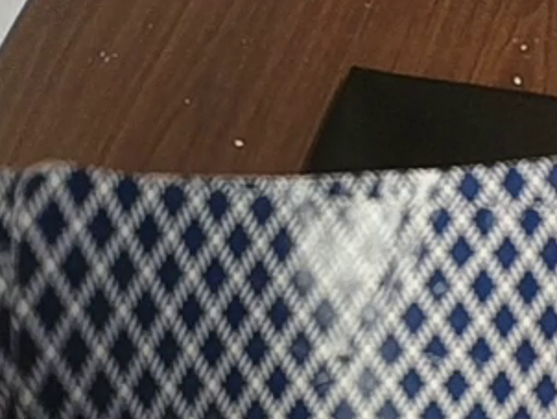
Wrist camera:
What's the depth of the spot at x=371, y=24 in this frame? Give it in centimeters.
I'd say 33.9 centimeters.
Which has the lower depth value, the spot at x=56, y=26 or the spot at x=281, y=24?
That's the spot at x=281, y=24.
I need to know which is nearer the camera, the spot at x=519, y=50 or the spot at x=148, y=15.
The spot at x=519, y=50 sits closer.
Camera-to-spot at x=131, y=107 range? Give it in centimeters.
Its depth is about 39.2 centimeters.
Guess how far the spot at x=139, y=100 is from the lens. Give it in centimeters.
About 39.1 centimeters.
